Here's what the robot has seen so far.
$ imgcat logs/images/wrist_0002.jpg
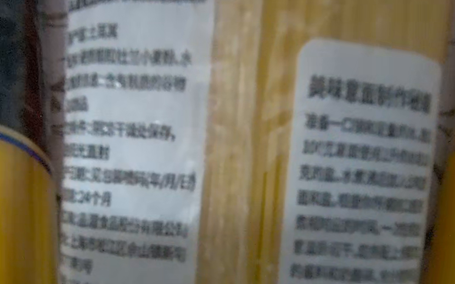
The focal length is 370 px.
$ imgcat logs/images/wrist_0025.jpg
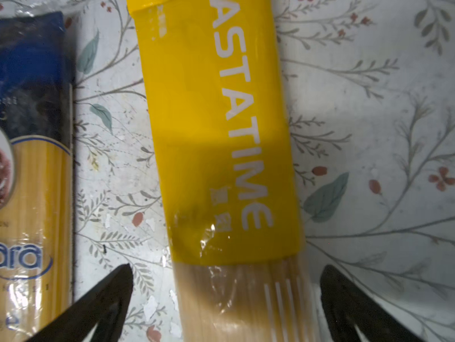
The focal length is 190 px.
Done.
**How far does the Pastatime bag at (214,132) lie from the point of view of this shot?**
~9.7 centimetres

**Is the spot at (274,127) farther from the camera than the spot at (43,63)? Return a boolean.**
false

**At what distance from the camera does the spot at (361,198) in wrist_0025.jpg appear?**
~11.3 centimetres

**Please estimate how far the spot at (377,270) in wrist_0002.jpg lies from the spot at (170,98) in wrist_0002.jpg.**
~5.2 centimetres

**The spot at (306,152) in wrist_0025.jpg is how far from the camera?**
~11.8 centimetres

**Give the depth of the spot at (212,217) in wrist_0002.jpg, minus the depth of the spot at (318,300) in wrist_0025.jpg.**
-4.9 centimetres

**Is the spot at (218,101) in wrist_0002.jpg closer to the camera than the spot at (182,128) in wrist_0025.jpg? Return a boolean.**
true

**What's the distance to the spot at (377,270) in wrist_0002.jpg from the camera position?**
~7.3 centimetres

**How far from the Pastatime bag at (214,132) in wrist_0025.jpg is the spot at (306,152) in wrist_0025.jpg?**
~5.9 centimetres

